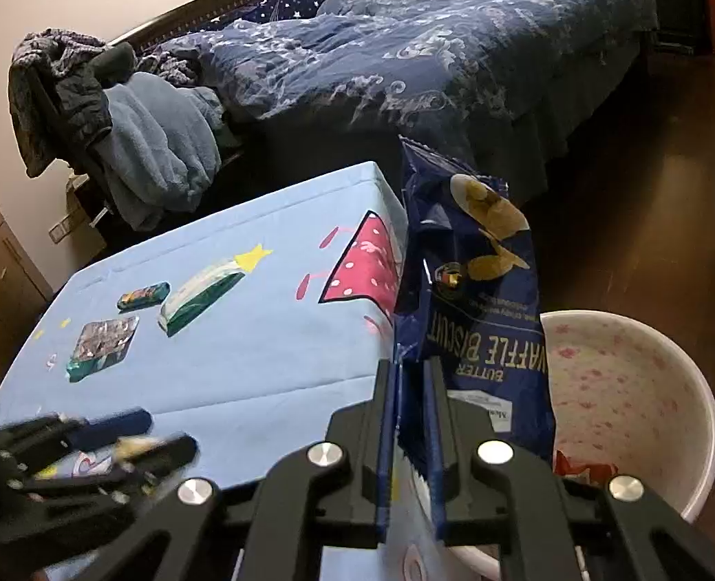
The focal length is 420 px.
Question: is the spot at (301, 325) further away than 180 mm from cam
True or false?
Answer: true

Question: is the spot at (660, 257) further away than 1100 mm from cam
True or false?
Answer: false

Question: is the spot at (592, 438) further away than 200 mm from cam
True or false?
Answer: true

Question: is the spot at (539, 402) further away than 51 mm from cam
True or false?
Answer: true

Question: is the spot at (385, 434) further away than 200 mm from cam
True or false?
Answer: false

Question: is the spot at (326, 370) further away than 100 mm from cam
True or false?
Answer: true

